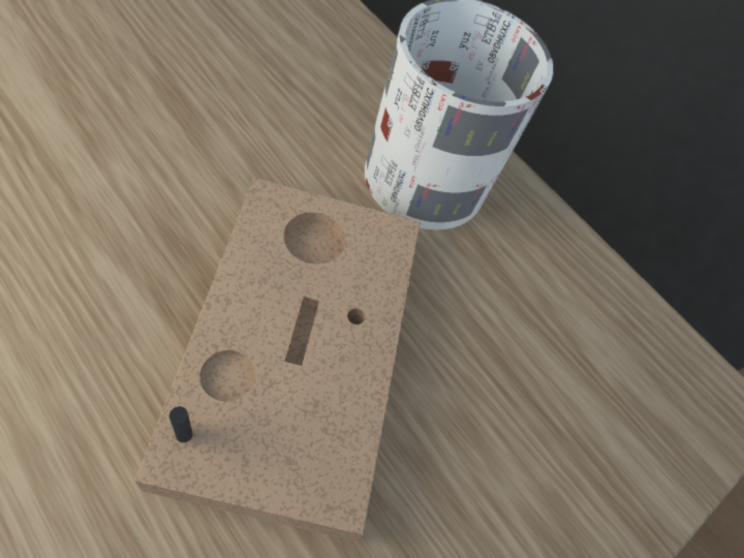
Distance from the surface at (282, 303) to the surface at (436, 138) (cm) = 13.6
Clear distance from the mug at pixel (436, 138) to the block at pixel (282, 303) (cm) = 1.4
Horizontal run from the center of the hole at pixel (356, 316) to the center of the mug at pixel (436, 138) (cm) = 14.8
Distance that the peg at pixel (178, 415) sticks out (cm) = 3.3
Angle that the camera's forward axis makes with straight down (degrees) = 32
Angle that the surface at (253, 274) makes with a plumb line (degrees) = 90
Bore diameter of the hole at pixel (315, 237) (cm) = 4.0
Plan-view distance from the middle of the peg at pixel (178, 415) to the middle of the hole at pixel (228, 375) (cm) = 3.8
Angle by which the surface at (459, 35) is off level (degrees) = 90
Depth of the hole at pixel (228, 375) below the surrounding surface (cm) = 0.6
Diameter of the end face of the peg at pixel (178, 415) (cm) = 0.9
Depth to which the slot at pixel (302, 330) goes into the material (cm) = 1.0
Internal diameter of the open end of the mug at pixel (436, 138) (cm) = 8.9
